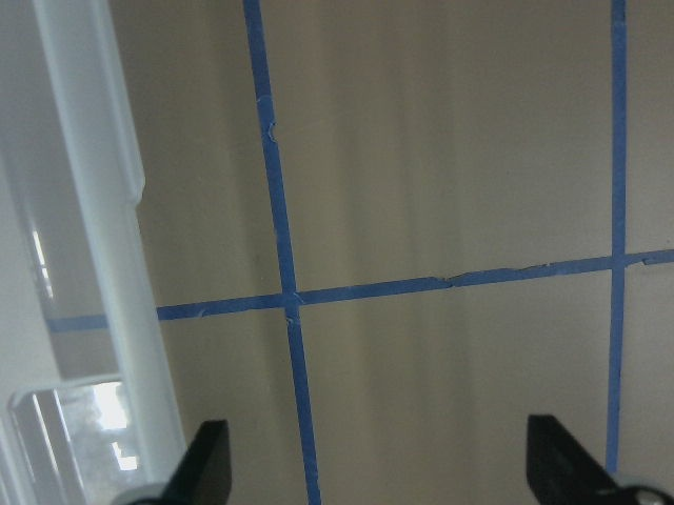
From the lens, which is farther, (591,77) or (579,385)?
(579,385)

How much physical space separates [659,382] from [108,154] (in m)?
0.419

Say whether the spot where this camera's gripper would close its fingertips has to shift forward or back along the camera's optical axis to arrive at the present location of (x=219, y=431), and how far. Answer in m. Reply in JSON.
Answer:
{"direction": "back", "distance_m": 0.024}

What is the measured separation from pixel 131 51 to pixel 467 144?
223 mm

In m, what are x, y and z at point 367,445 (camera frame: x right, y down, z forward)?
(0.018, 0.150, 0.372)

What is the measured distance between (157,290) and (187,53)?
15.7 cm

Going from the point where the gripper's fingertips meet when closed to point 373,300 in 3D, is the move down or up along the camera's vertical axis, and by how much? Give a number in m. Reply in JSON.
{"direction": "up", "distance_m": 0.024}

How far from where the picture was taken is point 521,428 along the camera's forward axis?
0.379m

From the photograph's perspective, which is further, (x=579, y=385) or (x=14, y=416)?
(x=579, y=385)

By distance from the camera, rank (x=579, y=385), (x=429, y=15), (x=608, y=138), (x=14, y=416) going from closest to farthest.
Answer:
(x=14, y=416) → (x=429, y=15) → (x=608, y=138) → (x=579, y=385)

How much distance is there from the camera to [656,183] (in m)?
0.344

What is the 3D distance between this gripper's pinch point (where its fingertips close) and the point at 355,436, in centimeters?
22.5

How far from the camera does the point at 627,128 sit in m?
0.334

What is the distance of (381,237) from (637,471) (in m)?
0.294

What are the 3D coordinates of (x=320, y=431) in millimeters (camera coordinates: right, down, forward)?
(-17, 138, 367)

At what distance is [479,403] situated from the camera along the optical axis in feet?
1.219

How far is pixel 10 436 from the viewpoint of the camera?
0.570 ft

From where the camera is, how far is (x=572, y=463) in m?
0.117

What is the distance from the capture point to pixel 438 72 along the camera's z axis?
0.317 metres

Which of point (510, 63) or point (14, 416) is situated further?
point (510, 63)

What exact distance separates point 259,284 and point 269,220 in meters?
0.046

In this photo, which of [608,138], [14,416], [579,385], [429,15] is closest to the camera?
[14,416]

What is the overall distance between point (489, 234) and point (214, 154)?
0.196 m

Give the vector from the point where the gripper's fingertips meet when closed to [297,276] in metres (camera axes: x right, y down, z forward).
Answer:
(-0.043, -0.041, 0.180)

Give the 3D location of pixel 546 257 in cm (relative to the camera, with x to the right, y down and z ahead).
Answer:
(14.6, 0.6, 35.0)

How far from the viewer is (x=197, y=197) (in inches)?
12.70

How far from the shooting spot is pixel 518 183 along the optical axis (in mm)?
337
